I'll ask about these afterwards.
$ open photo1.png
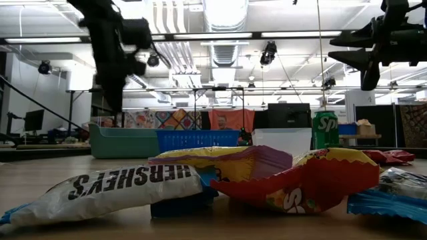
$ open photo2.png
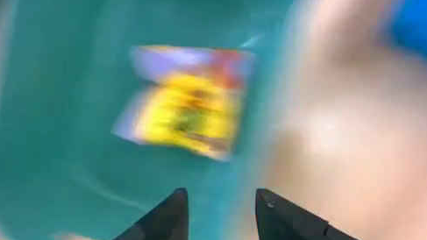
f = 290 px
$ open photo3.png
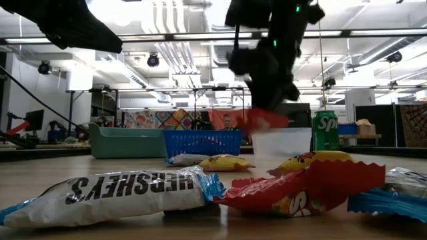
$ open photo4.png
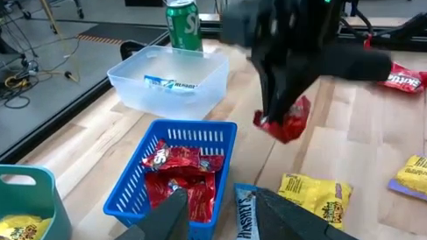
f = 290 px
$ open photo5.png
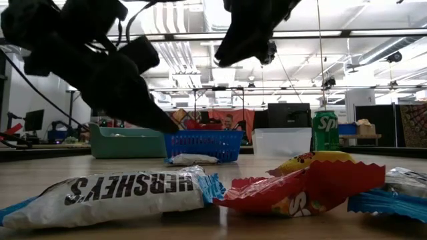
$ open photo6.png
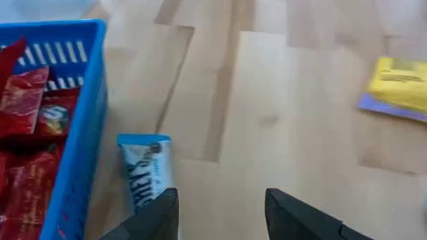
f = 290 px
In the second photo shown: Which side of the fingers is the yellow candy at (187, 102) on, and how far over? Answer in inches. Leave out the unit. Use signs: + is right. -0.7
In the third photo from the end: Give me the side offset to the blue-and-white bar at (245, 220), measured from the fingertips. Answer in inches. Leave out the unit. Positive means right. 1.6
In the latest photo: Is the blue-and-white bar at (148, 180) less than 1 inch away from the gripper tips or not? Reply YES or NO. NO
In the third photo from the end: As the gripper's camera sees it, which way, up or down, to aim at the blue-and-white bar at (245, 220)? down
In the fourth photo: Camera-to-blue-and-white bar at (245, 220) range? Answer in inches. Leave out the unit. 11.7
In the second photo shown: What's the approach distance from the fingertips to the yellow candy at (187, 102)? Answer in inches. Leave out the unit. 3.6
